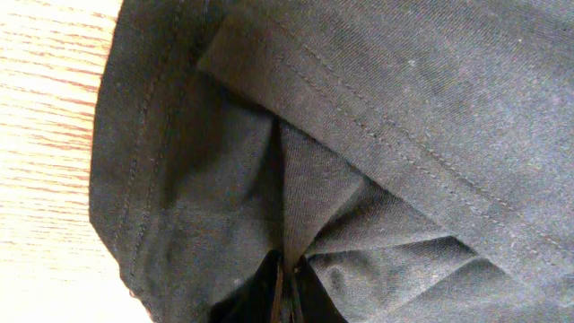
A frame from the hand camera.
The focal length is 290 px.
The picture puts the black fabric at (403, 107) at a depth of 9.6 cm.
Pixel (194, 106) lies at roughly 9.5 cm from the camera.
The z-distance from the camera to pixel (35, 295) is 12.3 cm.
From the lens, pixel (93, 271) is about 12.1 cm away.
The camera sees pixel (69, 256) at a depth of 11.7 cm.
The estimated distance from pixel (194, 106) to the black fabric at (403, 107) is 6.9 cm.
